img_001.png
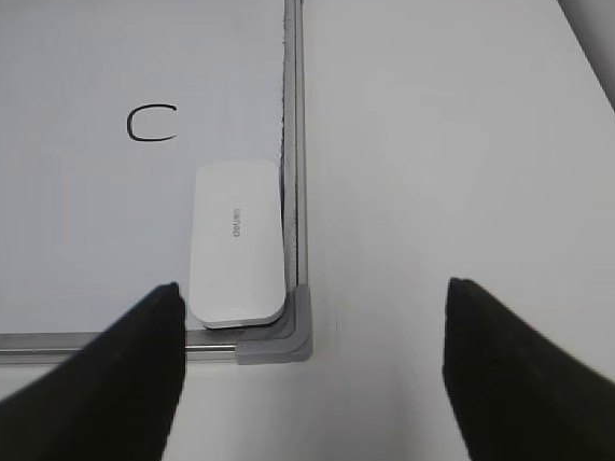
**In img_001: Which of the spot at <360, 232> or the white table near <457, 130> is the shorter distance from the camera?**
the spot at <360, 232>

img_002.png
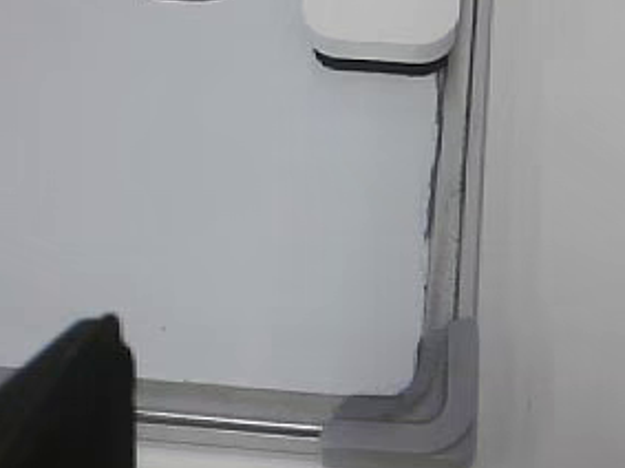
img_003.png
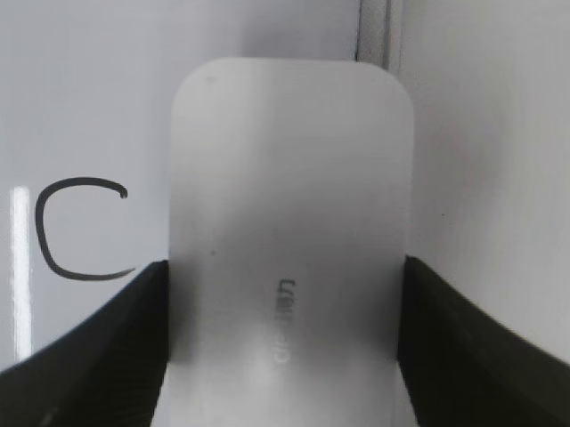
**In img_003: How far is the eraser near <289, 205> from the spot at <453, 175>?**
11.2 cm

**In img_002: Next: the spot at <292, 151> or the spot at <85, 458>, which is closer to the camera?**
the spot at <85, 458>

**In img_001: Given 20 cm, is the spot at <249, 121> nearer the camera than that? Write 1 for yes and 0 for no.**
0

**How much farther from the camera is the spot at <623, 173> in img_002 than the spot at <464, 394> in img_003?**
31.6 cm

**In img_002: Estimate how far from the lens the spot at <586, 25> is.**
43.7 cm

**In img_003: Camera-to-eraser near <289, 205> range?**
10.8 cm

